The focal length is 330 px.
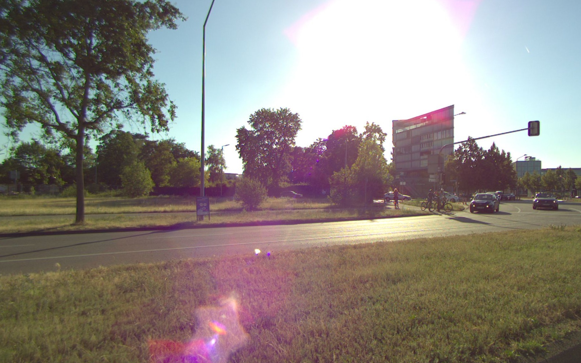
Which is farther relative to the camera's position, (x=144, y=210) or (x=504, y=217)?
(x=144, y=210)

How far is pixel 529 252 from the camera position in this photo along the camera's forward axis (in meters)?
6.46

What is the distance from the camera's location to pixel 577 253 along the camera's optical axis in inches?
254

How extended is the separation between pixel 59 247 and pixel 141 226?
18.1 feet

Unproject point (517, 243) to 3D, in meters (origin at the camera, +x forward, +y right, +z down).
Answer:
(7.51, 5.22, 1.38)

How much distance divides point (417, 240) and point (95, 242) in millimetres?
8636

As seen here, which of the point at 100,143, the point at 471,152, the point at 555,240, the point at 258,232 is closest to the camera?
the point at 555,240

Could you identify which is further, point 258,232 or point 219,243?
point 258,232

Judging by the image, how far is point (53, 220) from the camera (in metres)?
15.1

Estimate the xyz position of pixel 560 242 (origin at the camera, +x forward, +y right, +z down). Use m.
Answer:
(7.67, 6.36, 1.38)

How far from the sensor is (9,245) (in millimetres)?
9175

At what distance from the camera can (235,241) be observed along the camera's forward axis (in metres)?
9.44

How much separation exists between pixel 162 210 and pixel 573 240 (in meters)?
19.8

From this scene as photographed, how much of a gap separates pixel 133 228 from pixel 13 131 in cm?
778

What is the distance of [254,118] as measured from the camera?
245ft

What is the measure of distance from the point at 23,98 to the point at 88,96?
2.40 m

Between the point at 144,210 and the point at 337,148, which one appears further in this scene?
the point at 337,148

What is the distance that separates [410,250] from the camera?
6.38 meters

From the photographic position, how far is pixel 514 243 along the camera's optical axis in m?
7.48

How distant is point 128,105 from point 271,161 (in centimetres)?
6269

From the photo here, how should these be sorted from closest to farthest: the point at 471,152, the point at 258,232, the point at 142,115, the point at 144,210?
the point at 258,232, the point at 142,115, the point at 144,210, the point at 471,152

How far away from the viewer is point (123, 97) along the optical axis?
51.0 ft

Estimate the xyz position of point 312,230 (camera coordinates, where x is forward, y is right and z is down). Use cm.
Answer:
(1250, 83, 175)
